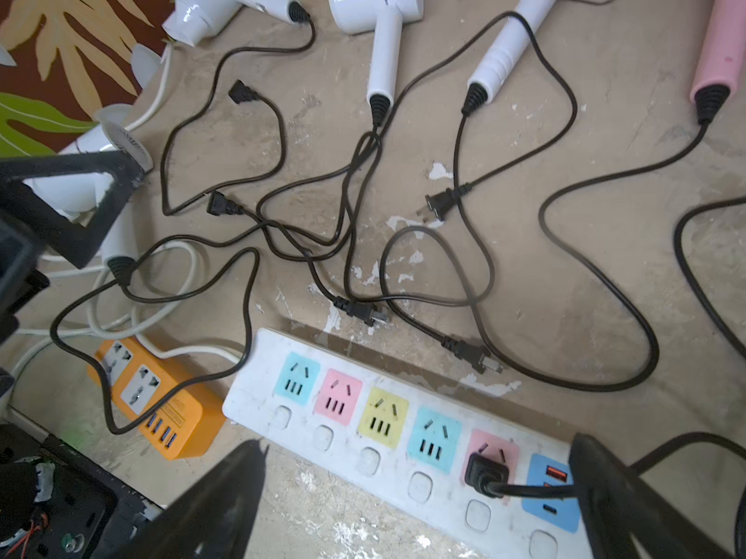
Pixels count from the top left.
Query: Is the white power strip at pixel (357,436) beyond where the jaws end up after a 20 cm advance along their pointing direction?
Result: No.
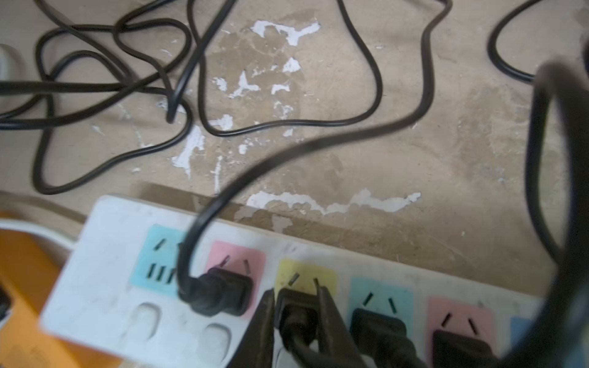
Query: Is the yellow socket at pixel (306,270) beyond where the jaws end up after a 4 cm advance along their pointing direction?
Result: No.
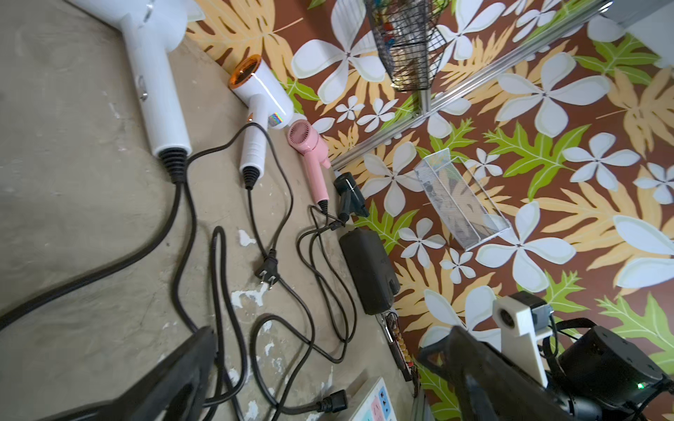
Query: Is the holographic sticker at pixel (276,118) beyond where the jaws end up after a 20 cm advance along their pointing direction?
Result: Yes.
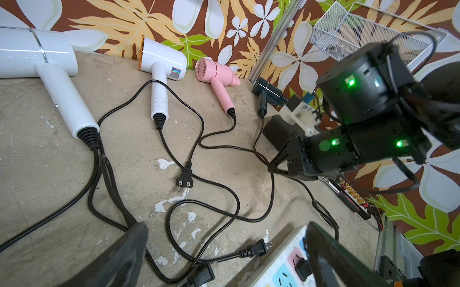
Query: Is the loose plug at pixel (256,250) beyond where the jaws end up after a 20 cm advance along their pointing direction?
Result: No.
